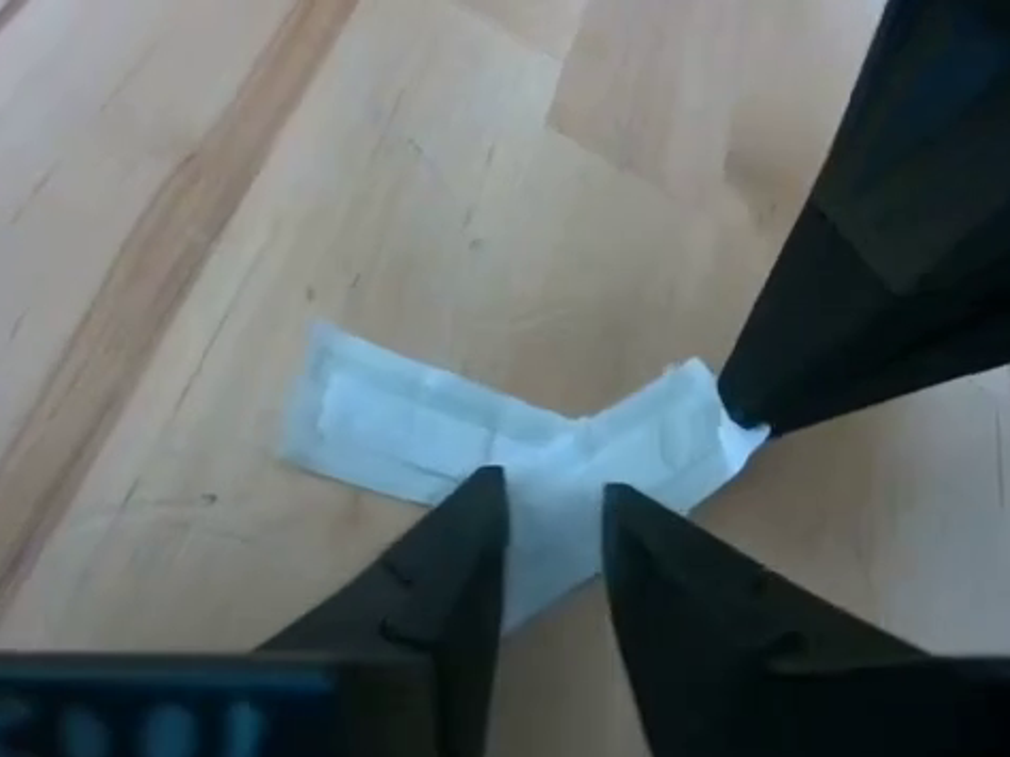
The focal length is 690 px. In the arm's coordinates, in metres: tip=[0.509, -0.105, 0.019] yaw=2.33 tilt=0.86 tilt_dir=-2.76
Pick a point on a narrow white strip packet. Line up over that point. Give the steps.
Narrow white strip packet: at (433, 427)
Spot straight below the gripper: (545, 510)
Gap right in the image ≈ -0.021 m
Gap up in the image ≈ 0.009 m
Image right, in the arm's axes = (cos(yaw), sin(yaw)) = (cos(2.33), sin(2.33)) = (-0.688, 0.725)
Image up, in the arm's axes = (-sin(yaw), cos(yaw)) = (-0.725, -0.688)
Move = gap right × image right + gap up × image up = -0.021 × (-0.688, 0.725) + 0.009 × (-0.725, -0.688) = (0.008, -0.021) m
Goal = tip + move = (0.509, -0.105) + (0.008, -0.021) = (0.517, -0.126) m
Length of the move = √(0.008² + (-0.021)²) = 0.022 m
Lined up to begin with (within 0.02 m)? 0.022 ≥ 0.02, so no
